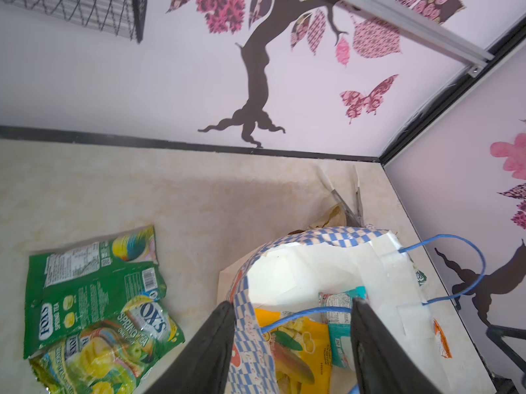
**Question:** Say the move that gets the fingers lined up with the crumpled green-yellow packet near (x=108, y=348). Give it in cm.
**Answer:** left 26, down 25

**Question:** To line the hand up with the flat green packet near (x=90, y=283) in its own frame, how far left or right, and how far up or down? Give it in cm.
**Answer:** left 31, down 20

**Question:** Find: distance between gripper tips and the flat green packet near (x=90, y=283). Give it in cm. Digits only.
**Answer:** 42

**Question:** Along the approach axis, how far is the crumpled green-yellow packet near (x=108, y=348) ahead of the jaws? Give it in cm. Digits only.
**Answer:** 13

